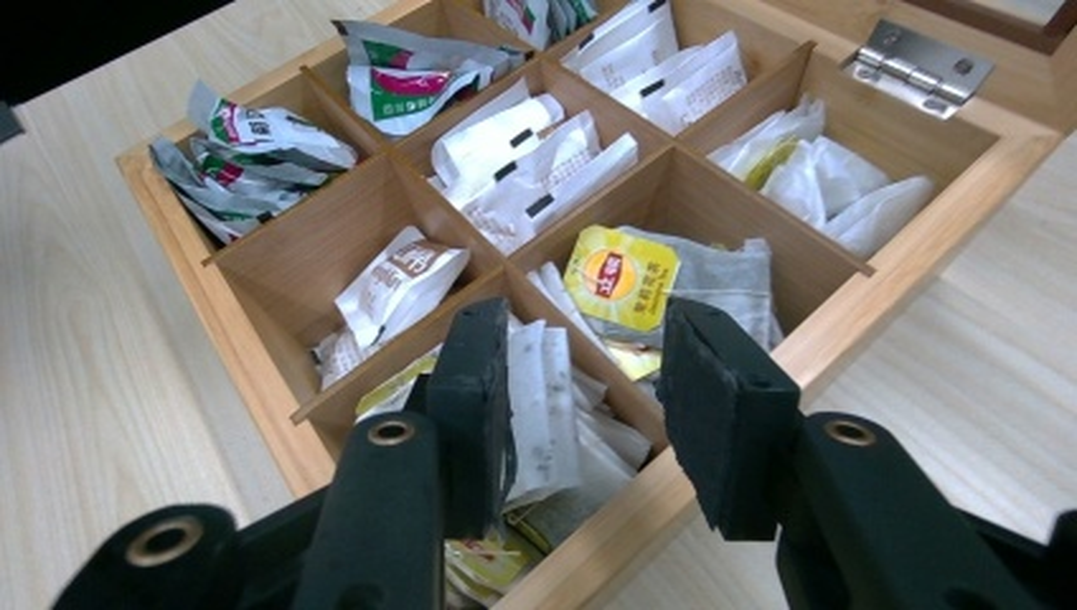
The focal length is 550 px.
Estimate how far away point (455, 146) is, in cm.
20.2
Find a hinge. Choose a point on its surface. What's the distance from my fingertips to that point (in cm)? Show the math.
Where the fingertips would meet: pixel (581, 336), depth ≈ 11.2 cm
Hinge: pixel (933, 74), depth ≈ 18.0 cm
Ahead = object depth - fingertip depth = 18.0 - 11.2 = 6.8 cm
Right of the fingertips ≈ 12.2 cm
Down from the fingertips ≈ -8.2 cm
Total distance = √(ahead² + right² + down²) = √(6.8² + 12.2² + (-8.2)²) = 16.2 cm
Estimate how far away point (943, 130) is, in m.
0.176
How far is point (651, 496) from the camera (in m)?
0.124
